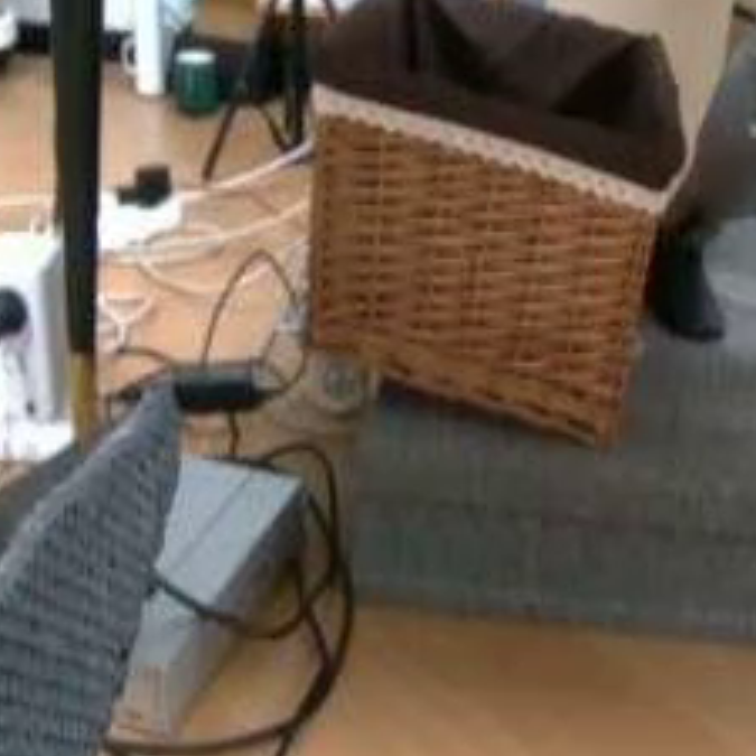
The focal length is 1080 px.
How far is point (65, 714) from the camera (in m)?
0.093
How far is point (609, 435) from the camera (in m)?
0.962
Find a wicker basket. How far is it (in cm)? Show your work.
Position in the image: (492, 206)
Edges: (313, 160), (648, 247)
Apparent span = √((648 - 313)² + (247 - 160)²) = 346 px
Real span ≈ 28.6 cm
Depth = focal length · real span / apparent span = 1080 · 28.6 / 346 = 89.3 cm
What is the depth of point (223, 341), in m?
1.352
